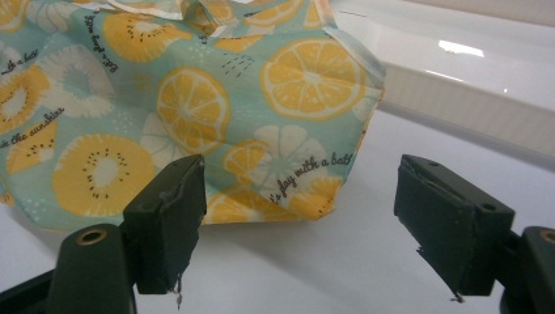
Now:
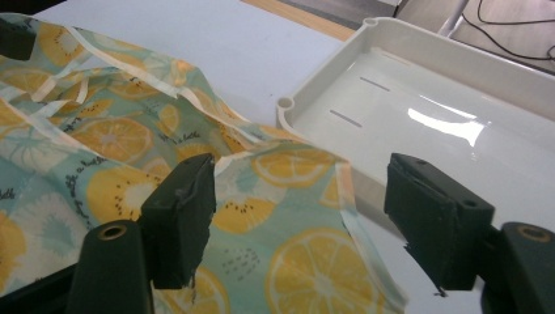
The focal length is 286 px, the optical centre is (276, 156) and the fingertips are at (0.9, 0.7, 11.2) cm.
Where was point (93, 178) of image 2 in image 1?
[108, 17]
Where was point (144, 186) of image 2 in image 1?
[152, 22]
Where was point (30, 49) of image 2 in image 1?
out of view
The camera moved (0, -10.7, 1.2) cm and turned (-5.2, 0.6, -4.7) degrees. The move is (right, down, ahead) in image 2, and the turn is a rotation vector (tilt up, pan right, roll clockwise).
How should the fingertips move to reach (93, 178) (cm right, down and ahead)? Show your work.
In image 1: (108, 17)
Lens distortion: small
Corrected for the turn = (108, 17) rotated by (5.2, -0.6, 4.7) degrees = (109, -32)
Parallax in y = -32 − 178 = -210 px
Pixels from centre = -32 − 156 = -188 px
Depth = (focal length × move down − pixels from centre × move ahead) ÷ parallax = (286 × (-10.7) − (-188) × 1.2) ÷ (-210) = (-3060.2 − (-225.6)) ÷ (-210) = -2834.6 ÷ (-210) = 13.5 cm
Right of the camera ≈ -8.8 cm
Down from the camera ≈ 1.0 cm
Offset = (right, down, depth) − fingertips = (-8.8, 1.0, 13.5) − (0.9, 0.7, 11.2) = (-9.7, 0.3, 2.3) cm
If I closed now, would that point be between the fingertips? no
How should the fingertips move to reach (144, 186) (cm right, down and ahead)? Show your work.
In image 1: (152, 22)
Lens distortion: small
Corrected for the turn = (152, 22) rotated by (5.2, -0.6, 4.7) degrees = (155, -22)
Parallax in y = -22 − 186 = -208 px
Pixels from centre = -22 − 156 = -178 px
Depth = (focal length × move down − pixels from centre × move ahead) ÷ parallax = (286 × (-10.7) − (-178) × 1.2) ÷ (-208) = (-3060.2 − (-213.6)) ÷ (-208) = -2846.6 ÷ (-208) = 13.7 cm
Right of the camera = (x − centre x) × depth ÷ focal length = (144 − 276) × 13.7 ÷ 286 = -6.3 cm
Down from the camera = (y − centre y) × depth ÷ focal length = (186 − 156) × 13.7 ÷ 286 = 1.4 cm
Offset = (right, down, depth) − fingertips = (-6.3, 1.4, 13.7) − (0.9, 0.7, 11.2) = (-7.2, 0.7, 2.5) cm
If I closed now, would that point be between the fingertips? no
